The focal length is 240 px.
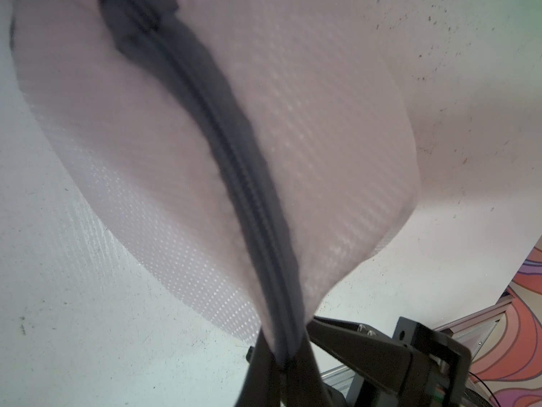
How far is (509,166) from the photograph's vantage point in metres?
0.29

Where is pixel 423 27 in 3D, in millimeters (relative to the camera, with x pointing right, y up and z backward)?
(116, 125, -173)

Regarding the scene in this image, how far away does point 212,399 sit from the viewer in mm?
311

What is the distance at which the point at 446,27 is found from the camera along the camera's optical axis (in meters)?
0.18

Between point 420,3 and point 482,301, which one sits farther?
point 482,301

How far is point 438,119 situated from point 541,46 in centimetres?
12.6

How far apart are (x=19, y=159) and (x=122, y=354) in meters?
0.17

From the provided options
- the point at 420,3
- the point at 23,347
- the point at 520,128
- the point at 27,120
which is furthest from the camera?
the point at 520,128

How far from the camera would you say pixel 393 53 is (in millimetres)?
175

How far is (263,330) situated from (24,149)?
0.508 ft

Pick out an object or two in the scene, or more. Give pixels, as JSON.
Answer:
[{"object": "grey zip", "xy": [236, 162]}]

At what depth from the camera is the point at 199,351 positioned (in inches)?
10.29

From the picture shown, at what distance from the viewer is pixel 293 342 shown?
78mm

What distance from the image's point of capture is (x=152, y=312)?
21.7 centimetres

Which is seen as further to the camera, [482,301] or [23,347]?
[482,301]

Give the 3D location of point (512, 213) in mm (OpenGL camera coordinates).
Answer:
(369, -14, -349)

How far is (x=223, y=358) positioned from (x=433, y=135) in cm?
31.3

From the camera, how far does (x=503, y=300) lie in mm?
530
